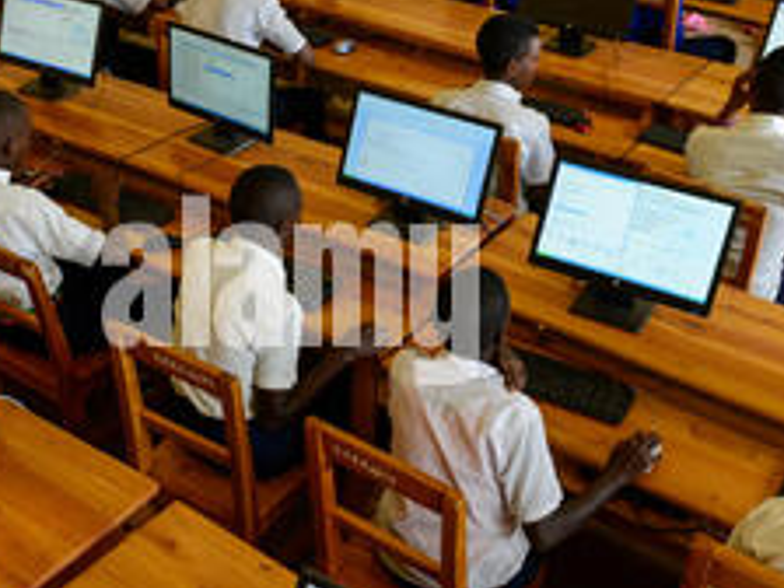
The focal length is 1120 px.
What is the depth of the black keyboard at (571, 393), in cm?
283.4
